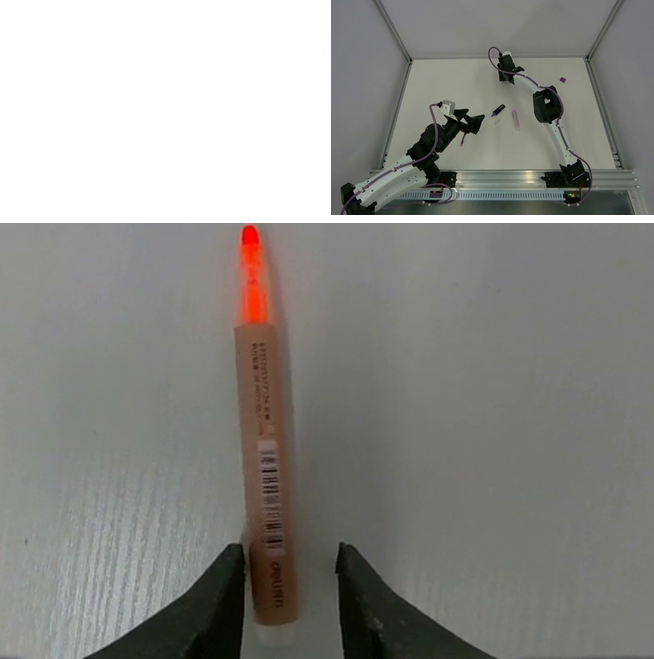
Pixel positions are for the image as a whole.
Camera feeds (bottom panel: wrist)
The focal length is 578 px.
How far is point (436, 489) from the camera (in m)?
0.15
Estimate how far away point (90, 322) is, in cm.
15.4
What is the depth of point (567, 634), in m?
0.15
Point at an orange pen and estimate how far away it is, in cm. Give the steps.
Pixel: (267, 462)
Opposite edges: (254, 224), (276, 627)
Span in the image = √((276 − 254)² + (627 − 224)²) = 404 px
Actual span ≈ 10.4 cm
Distance = focal length × actual span ÷ span in the image = 578 × 10.4 ÷ 404 = 14.9 cm
